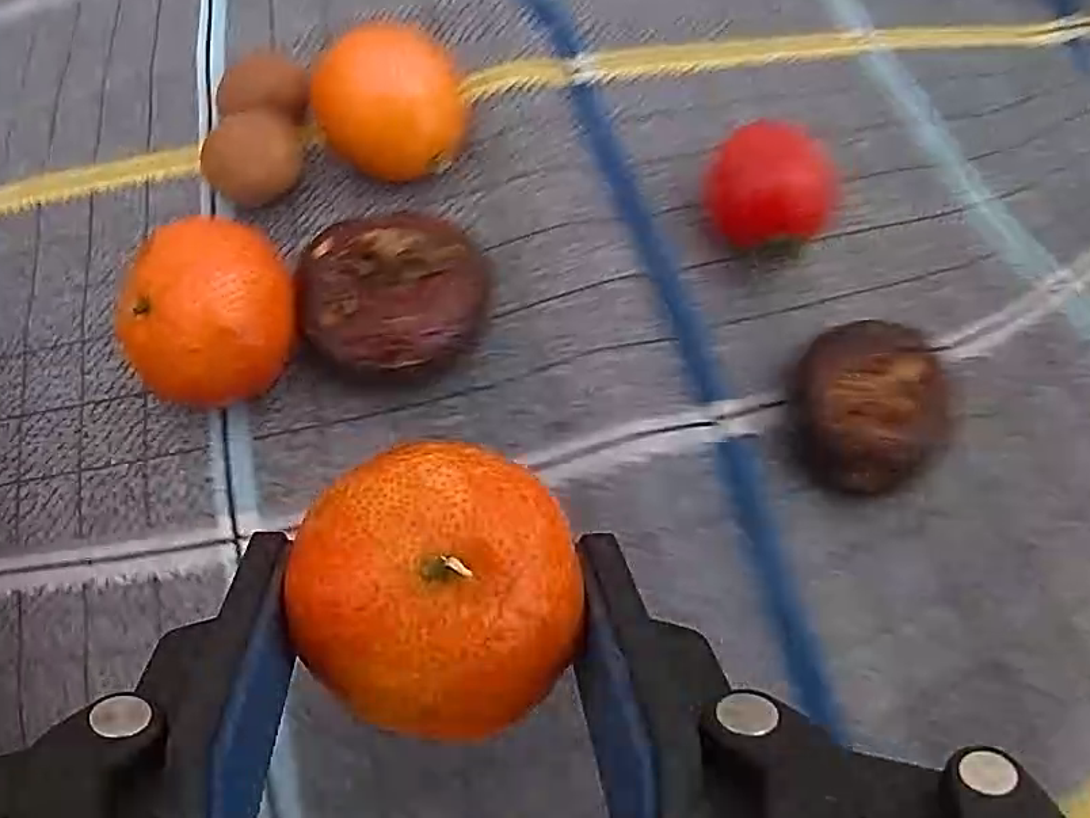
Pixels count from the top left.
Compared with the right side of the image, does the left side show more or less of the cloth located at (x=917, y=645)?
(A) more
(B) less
B
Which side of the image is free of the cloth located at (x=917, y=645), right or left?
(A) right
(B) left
B
